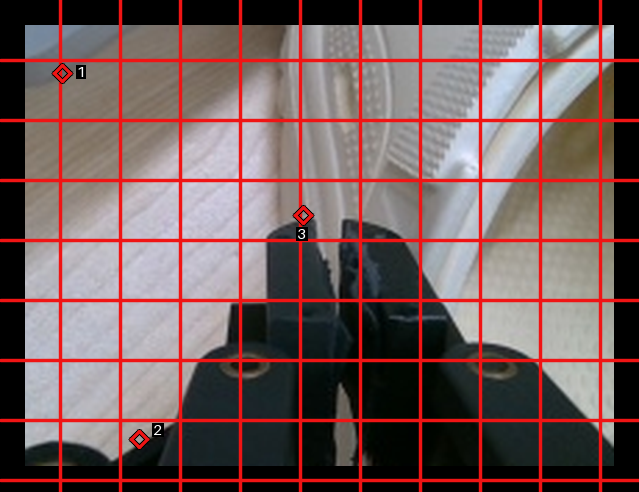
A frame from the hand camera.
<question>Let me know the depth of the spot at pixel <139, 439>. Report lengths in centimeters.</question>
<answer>14.2</answer>
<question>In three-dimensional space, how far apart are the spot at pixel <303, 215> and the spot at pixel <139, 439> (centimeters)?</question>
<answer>6.8</answer>
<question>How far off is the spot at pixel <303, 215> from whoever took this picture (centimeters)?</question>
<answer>14.9</answer>
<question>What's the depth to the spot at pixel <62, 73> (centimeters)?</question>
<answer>17.0</answer>
